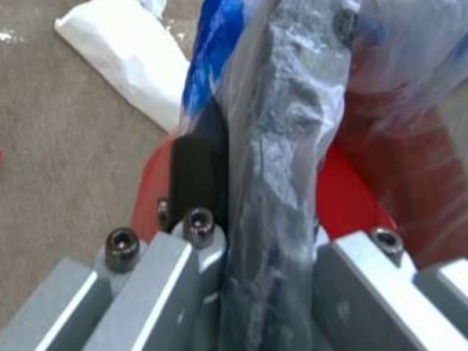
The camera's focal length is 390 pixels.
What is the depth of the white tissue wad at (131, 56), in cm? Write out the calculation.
True size ~ 10.8 cm
Opposite edges: (108, 81), (161, 25)
Size in the image = sqrt((161 - 108)**2 + (81 - 25)**2) = 77 px
Distance from the camera = focal length * true size / size in the image = 390 * 10.8 / 77 = 54.7 cm
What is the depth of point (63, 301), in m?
0.08
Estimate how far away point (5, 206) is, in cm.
41.9
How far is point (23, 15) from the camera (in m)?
0.50
